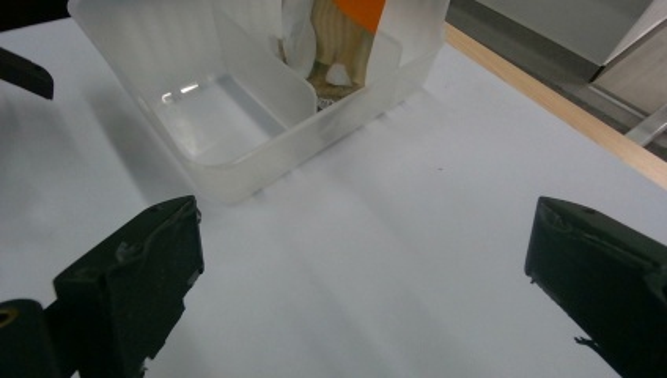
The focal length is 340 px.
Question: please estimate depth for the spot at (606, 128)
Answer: 12.7in

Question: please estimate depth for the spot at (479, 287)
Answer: 8.2in

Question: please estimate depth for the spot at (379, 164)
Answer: 10.2in

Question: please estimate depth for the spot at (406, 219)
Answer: 9.1in

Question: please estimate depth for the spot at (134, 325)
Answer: 2.5in

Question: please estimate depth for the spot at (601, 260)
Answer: 2.6in

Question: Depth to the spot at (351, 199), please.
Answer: 9.4in

